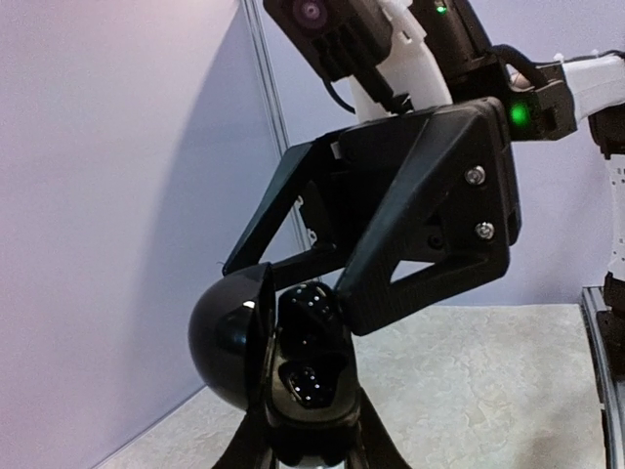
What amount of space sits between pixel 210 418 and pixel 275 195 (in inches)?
21.49

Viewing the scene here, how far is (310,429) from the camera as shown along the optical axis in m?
0.056

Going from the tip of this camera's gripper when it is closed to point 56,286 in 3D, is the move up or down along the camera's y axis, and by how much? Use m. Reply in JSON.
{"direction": "down", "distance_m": 0.039}

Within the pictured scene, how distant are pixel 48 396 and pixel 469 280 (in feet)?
1.998

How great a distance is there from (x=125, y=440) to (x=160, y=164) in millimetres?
542

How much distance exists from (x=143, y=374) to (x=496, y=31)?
97.7cm

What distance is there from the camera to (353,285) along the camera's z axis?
0.081 meters

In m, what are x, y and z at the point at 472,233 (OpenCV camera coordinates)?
(0.058, 0.001, 0.110)

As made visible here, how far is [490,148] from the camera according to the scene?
0.097m

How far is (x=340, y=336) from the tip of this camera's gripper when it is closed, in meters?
0.032

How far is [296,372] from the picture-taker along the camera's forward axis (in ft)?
0.227

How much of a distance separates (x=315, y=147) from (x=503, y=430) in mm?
453

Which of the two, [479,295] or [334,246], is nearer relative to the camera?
[334,246]

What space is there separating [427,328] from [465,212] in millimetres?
614

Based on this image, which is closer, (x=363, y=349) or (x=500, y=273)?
(x=500, y=273)

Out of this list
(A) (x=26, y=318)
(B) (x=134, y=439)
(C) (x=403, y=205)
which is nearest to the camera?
(C) (x=403, y=205)

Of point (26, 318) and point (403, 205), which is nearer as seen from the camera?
point (403, 205)

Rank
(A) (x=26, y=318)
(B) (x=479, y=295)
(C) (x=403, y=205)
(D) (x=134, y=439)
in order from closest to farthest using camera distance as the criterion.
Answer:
(C) (x=403, y=205), (A) (x=26, y=318), (D) (x=134, y=439), (B) (x=479, y=295)

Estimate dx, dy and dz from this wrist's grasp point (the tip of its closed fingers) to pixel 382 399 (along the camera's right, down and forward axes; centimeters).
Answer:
(11.8, 22.3, 39.5)

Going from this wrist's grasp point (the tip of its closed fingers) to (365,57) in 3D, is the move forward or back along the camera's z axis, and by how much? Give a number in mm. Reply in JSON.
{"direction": "forward", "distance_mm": 24}

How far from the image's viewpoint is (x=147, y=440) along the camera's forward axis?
1.535 ft

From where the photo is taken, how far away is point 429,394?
0.468 meters

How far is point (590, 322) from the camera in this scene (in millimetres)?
475

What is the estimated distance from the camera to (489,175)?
100 mm

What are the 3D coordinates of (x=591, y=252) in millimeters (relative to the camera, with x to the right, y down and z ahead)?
(624, 50, 553)

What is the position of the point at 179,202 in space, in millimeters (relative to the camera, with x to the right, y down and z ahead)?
(-264, -55, 637)

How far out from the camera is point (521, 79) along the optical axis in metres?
0.192
